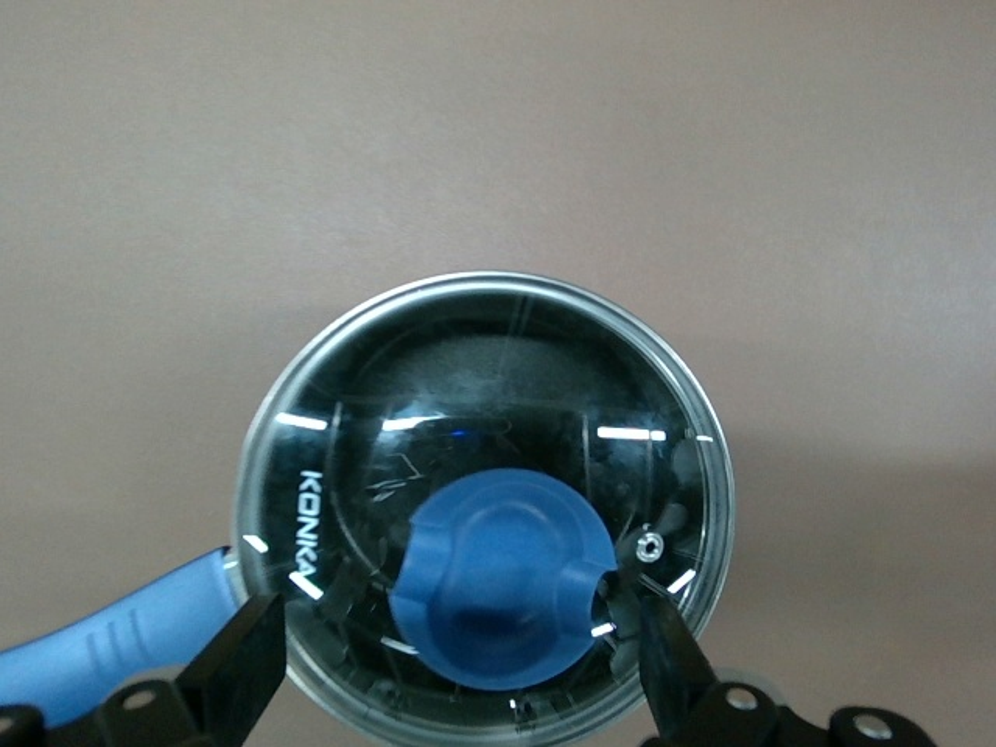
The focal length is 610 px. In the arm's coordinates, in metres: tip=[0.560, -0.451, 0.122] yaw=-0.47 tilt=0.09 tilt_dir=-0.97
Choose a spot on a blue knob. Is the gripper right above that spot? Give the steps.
Blue knob: pixel (506, 579)
Spot straight below the gripper: (465, 608)
Offset right in the image ~ 0.012 m
Offset up in the image ~ 0.010 m
Image right, in the arm's axes = (cos(yaw), sin(yaw)) = (cos(-0.47), sin(-0.47)) = (0.892, -0.453)
Image up, in the arm's axes = (-sin(yaw), cos(yaw)) = (0.453, 0.892)
Move = offset right * image right + offset up * image up = 0.012 * (0.892, -0.453) + 0.010 * (0.453, 0.892) = (0.015, 0.003) m
Target = tip + move = (0.560, -0.451) + (0.015, 0.003) = (0.575, -0.448) m
Length of the move = sqrt(0.015**2 + 0.003**2) = 0.015 m
Lined up (within 0.02 m)? 0.015 < 0.02, so yes
